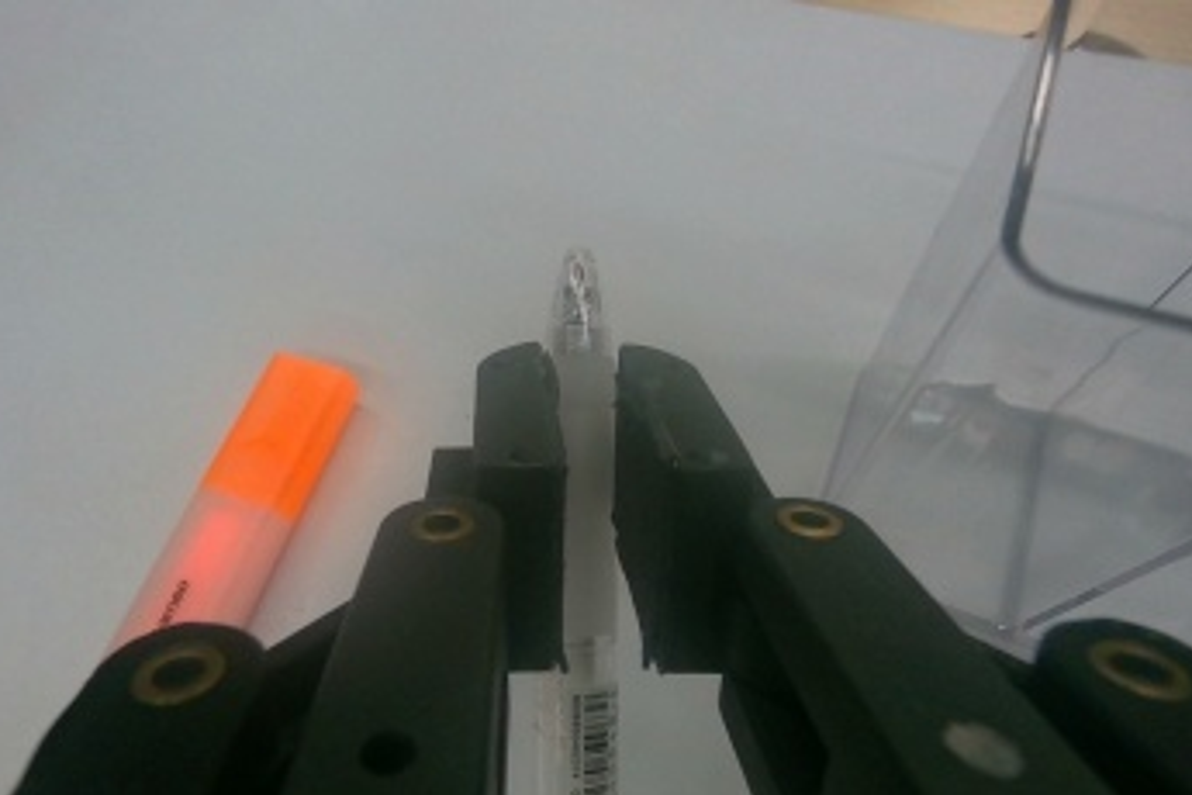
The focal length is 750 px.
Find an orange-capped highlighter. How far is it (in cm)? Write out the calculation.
Position in the image: (205, 582)
Edges: (196, 493), (285, 540)
Apparent span = sqrt((285 - 196)^2 + (540 - 493)^2) = 101 px
True span ≈ 2.4 cm
Distance = focal length * true span / apparent span = 750 * 2.4 / 101 = 17.8 cm
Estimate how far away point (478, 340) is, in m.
0.207
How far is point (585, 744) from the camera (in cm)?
10.2
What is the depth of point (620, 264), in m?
0.214
